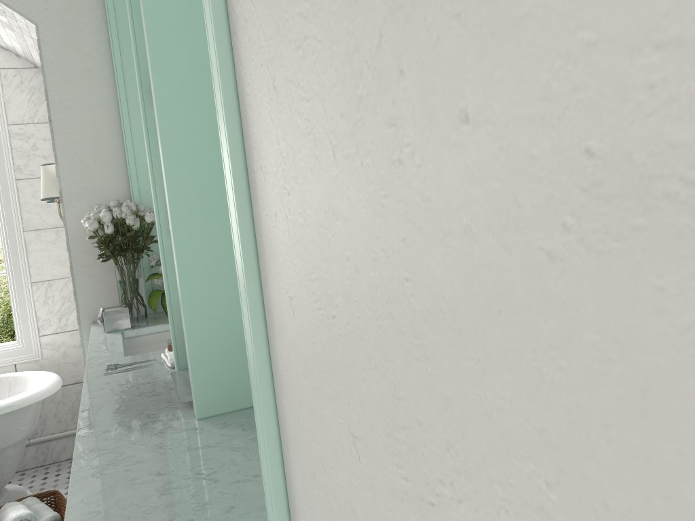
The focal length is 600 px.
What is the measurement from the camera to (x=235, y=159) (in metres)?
0.74

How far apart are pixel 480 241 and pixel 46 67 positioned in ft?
11.3

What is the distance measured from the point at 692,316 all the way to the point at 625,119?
7 cm

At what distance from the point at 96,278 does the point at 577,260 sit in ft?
11.1

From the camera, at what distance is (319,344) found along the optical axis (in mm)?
568

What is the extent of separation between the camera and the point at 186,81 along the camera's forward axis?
1.51 m

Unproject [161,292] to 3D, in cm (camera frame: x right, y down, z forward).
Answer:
(-100, 30, 323)

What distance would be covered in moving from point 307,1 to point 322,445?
415mm

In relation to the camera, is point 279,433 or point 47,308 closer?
point 279,433

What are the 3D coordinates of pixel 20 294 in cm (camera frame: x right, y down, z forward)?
(-230, 42, 422)

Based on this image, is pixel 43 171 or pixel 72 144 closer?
pixel 72 144

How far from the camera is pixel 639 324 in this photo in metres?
0.21

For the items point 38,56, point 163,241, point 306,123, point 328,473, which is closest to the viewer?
point 306,123

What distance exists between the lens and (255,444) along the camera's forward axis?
4.40 ft

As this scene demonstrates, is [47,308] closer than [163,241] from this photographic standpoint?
No

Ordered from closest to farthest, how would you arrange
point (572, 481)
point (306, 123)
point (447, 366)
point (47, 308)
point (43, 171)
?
1. point (572, 481)
2. point (447, 366)
3. point (306, 123)
4. point (43, 171)
5. point (47, 308)

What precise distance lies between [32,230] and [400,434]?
4.44 m

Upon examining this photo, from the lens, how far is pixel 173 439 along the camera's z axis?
1.42 meters

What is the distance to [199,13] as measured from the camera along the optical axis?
152 centimetres

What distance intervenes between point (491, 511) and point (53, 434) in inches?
186

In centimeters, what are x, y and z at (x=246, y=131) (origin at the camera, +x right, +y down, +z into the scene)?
(-12, -13, 73)

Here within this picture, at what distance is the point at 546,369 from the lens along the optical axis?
266 mm

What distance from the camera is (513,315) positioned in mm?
283
